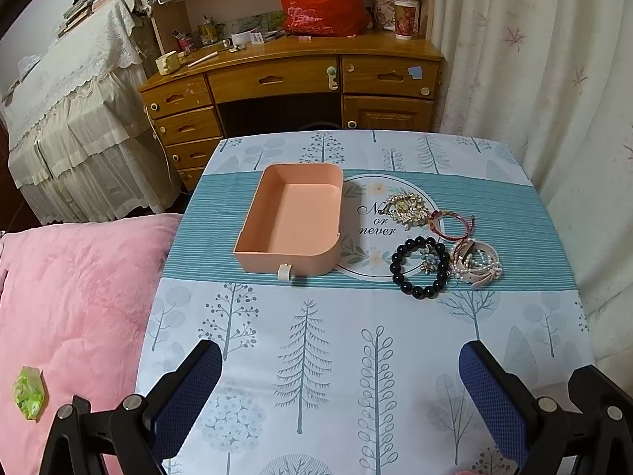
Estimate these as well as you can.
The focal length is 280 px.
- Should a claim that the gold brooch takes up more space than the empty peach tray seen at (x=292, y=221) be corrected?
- yes
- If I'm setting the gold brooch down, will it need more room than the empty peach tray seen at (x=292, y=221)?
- no
